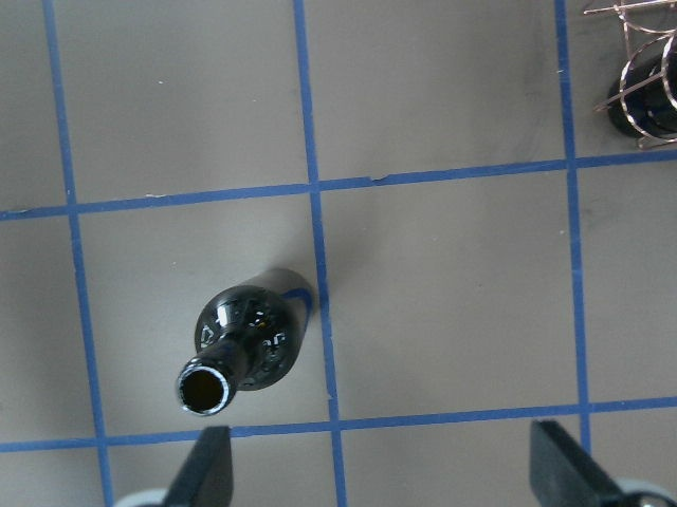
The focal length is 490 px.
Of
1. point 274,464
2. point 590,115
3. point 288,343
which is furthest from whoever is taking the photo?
point 274,464

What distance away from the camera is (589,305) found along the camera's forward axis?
470 mm

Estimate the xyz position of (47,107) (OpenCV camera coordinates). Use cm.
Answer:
(-29.2, -14.1, 47.7)

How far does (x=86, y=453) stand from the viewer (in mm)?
501

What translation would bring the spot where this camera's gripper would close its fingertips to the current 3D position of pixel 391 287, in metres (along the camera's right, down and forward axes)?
(0.035, -0.023, 0.317)

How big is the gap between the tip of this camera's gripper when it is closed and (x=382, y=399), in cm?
33.8

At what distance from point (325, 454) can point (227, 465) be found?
378 mm

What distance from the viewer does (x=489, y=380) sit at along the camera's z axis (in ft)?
1.571

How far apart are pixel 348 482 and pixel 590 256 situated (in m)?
0.326

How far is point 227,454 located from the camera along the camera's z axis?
0.141 meters

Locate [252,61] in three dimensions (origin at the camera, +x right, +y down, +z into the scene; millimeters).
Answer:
(-88, -180, 466)

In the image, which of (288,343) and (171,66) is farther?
(171,66)

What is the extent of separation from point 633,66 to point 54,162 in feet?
1.834

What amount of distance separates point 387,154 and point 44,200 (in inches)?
13.45

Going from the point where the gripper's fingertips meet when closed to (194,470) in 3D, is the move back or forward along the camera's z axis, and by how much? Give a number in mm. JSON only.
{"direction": "back", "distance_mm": 42}

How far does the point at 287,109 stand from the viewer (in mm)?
468

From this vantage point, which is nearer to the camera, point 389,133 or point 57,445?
point 389,133

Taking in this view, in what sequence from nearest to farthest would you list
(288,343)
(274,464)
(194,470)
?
(194,470) < (288,343) < (274,464)

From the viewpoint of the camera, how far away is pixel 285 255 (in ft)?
1.569

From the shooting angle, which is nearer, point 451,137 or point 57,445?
point 451,137

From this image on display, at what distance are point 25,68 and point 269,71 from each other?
9.46 inches

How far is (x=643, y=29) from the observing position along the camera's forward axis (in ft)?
1.465

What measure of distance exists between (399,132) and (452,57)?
8.5 centimetres

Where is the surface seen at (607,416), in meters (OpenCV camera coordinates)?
(0.257, 0.163, 0.477)

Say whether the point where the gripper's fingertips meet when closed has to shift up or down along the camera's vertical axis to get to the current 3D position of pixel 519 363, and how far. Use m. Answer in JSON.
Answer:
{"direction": "down", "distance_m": 0.051}

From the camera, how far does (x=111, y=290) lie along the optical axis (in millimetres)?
488

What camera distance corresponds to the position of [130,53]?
1.543ft
